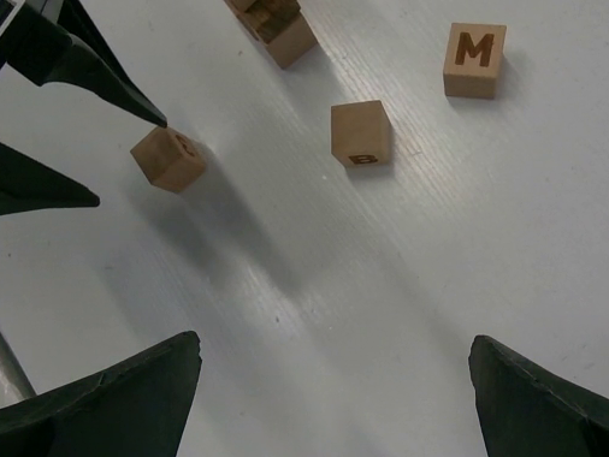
> What's the camera depth reading for the plain wood cube at (x=360, y=126)?
1: 68.4 cm
2: 43.1 cm
3: 27.1 cm
3
> Say whether the lettered block at (x=476, y=45) is left of the gripper.
1: No
2: Yes
1
> Give me the depth of the lettered block at (x=476, y=45).
1: 25.6 cm
2: 45.3 cm
3: 142.1 cm
4: 80.3 cm
1
